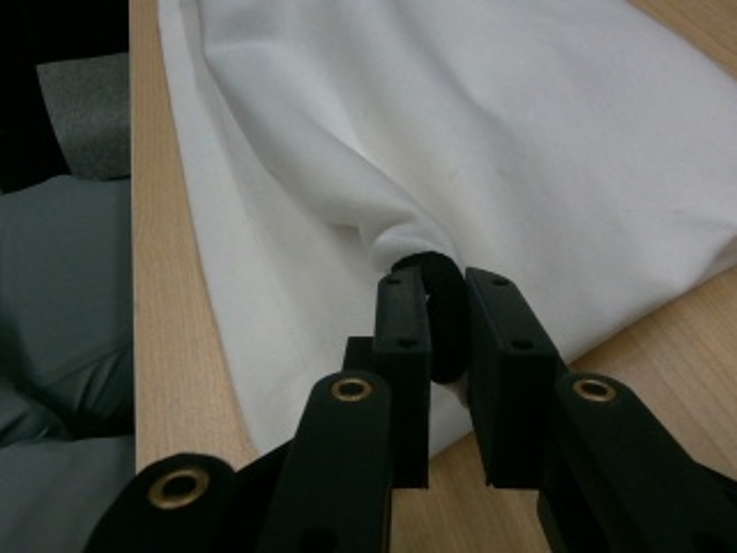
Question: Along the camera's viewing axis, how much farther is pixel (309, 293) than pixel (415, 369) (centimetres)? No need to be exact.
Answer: 8 cm

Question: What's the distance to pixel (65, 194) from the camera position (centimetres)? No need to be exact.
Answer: 38 cm

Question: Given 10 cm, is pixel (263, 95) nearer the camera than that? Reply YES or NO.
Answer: NO

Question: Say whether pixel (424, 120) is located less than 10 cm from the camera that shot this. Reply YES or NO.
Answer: NO

